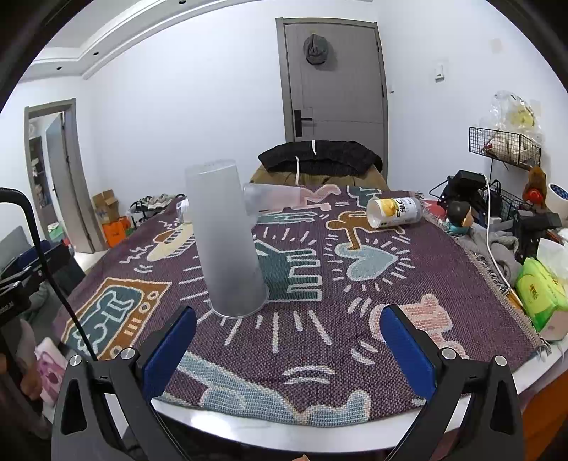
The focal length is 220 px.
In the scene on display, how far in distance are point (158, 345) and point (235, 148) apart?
1955mm

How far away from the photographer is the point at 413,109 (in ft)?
3.528

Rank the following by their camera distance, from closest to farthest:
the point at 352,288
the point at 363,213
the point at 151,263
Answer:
the point at 352,288, the point at 151,263, the point at 363,213

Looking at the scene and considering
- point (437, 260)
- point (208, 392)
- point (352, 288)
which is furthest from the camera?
point (437, 260)

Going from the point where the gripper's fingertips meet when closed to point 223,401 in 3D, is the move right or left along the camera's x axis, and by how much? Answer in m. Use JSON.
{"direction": "left", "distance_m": 0.062}

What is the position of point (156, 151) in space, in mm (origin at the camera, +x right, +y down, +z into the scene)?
(-1317, -934, 1767)

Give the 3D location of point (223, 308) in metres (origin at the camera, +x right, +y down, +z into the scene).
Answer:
(-0.082, 0.083, 0.266)

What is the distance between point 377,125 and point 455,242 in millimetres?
1650

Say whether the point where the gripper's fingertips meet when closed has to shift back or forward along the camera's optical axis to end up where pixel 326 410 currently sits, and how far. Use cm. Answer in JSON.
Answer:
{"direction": "forward", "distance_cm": 2.4}

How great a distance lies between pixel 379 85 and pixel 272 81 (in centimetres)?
91.1

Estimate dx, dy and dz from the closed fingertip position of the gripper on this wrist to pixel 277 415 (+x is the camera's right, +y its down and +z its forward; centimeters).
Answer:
(-1.0, 11.6, 2.2)

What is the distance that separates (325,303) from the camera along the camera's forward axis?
0.274 m

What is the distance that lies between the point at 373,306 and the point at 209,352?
207 mm

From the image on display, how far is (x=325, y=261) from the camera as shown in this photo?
1.197ft

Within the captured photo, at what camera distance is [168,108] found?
1553 mm

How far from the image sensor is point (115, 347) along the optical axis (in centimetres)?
20.7

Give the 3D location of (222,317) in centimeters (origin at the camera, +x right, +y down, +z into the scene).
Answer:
(-8.5, 9.6, 26.6)

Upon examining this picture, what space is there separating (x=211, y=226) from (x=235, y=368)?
0.154 m

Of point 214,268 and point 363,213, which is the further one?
point 363,213

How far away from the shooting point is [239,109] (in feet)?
5.201

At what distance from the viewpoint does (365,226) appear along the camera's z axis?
0.470 meters

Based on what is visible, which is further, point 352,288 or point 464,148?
point 464,148

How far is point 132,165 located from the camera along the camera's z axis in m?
1.834

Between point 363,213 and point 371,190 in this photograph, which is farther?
point 371,190

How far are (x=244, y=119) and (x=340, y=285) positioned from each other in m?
1.797

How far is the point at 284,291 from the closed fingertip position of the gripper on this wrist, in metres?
0.179

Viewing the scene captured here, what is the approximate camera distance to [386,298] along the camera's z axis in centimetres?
26.9
